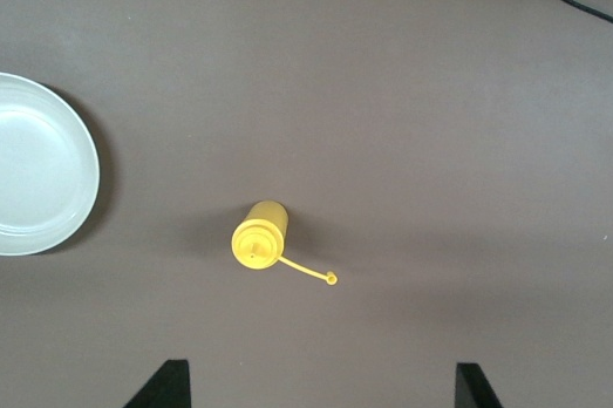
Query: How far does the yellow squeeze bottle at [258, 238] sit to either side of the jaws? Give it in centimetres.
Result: The left/right gap between the gripper fingers and the yellow squeeze bottle at [258, 238] measures 7.5 cm left.
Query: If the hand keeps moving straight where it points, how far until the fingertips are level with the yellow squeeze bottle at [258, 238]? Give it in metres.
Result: Moving straight along its axis, the tool tip reaches the level of the yellow squeeze bottle at [258, 238] after 0.247 m.
